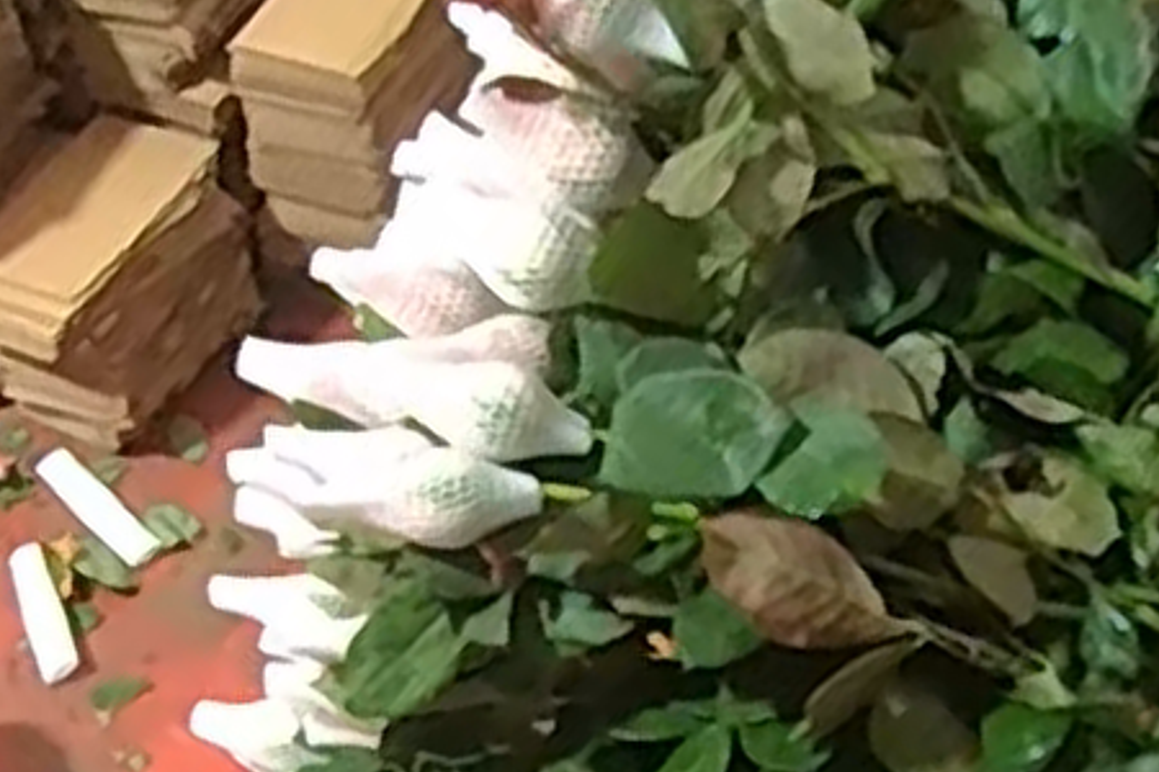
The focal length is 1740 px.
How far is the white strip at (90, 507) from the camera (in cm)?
97.5
